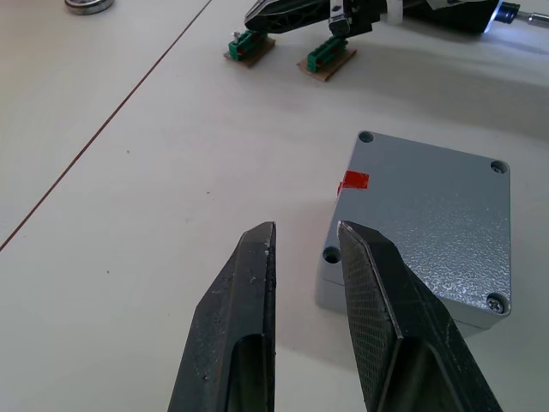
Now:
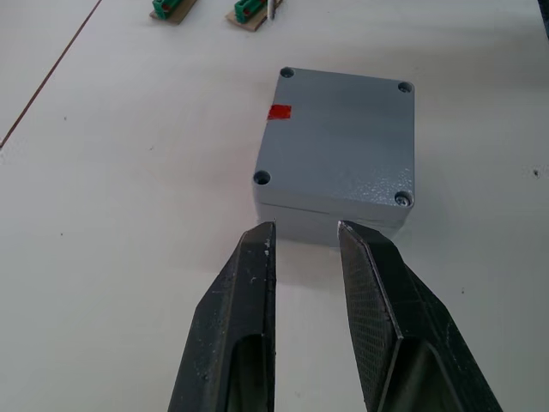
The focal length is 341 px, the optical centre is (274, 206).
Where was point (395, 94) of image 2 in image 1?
[486, 173]
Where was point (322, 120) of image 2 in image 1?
[402, 193]
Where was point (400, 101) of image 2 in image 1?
[492, 181]
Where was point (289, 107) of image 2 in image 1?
[366, 176]
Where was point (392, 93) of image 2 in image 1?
[483, 172]
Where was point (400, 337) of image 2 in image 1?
on the gripper
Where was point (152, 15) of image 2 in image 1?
[226, 55]
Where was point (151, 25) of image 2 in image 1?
[224, 65]
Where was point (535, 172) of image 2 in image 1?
out of view
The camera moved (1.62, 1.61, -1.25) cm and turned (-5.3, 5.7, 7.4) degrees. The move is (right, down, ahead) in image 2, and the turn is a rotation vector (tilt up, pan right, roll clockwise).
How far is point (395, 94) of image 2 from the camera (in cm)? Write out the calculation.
Match in image 1: (486, 173)
Lens distortion: small
With the camera's turn undone = (486, 173) rotated by (5.3, -5.7, -7.4) degrees = (437, 119)
Shift in x = 437 - 395 = 42 px
Pixels from centre = 437 - 274 = 163 px
Depth = (focal length * move right - pixels from centre * move ahead) / shift = (341 * 1.62 - 163 * (-1.25)) / 42 = (552.42 - (-203.75)) / 42 = 756.17 / 42 = 18.0 cm
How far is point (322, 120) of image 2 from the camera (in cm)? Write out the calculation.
Match in image 1: (402, 193)
Lens distortion: small
With the camera's turn undone = (402, 193) rotated by (5.3, -5.7, -7.4) degrees = (361, 148)
Shift in x = 361 - 322 = 39 px
Pixels from centre = 361 - 274 = 87 px
Depth = (focal length * move right - pixels from centre * move ahead) / shift = (341 * 1.62 - 87 * (-1.25)) / 39 = (552.42 - (-108.75)) / 39 = 661.17 / 39 = 17.0 cm
